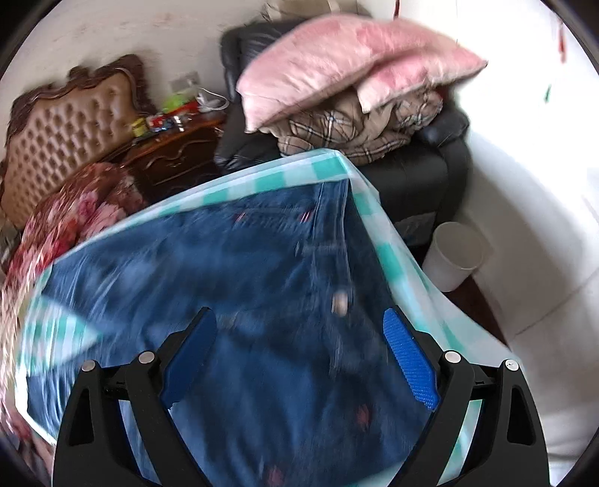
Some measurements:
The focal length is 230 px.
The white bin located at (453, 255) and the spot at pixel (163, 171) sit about 134 centimetres from each other.
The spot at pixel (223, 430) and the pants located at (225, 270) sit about 19 centimetres from each other.
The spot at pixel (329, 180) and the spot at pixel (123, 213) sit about 98 centimetres from each other.
